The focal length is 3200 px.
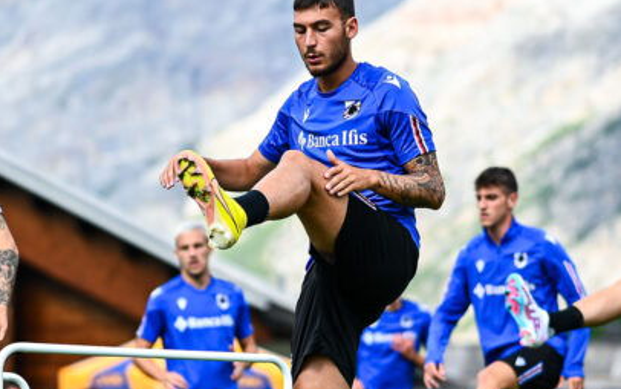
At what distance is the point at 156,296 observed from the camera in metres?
24.4

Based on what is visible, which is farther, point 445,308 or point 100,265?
point 100,265

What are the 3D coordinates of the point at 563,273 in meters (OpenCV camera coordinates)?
(1.66, 0.52, 21.07)

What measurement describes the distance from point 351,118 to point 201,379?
10.2m

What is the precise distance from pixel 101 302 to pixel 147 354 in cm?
3492

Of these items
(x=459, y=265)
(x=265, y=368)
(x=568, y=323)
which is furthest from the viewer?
(x=265, y=368)

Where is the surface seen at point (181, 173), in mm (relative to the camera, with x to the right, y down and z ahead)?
(-471, -75, 11663)

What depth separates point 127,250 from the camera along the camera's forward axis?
5013cm

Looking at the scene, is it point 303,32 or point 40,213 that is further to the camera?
point 40,213

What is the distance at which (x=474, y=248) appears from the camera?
21698 millimetres

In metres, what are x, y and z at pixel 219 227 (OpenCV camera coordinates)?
(-0.32, 0.12, 11.43)

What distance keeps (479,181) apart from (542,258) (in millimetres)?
803

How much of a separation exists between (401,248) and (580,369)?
805 cm

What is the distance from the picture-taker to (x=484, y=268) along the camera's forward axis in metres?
21.4

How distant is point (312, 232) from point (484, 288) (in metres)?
8.63

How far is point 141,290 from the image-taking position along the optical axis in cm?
4995

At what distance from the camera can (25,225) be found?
1959 inches

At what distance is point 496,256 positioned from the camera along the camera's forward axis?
21.4 metres

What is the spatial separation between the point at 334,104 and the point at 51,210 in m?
36.3

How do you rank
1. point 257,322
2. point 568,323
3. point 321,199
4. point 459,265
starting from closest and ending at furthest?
point 321,199 → point 568,323 → point 459,265 → point 257,322

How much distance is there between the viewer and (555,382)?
67.2 ft

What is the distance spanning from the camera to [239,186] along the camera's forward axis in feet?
46.1

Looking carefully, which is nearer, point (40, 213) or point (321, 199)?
point (321, 199)
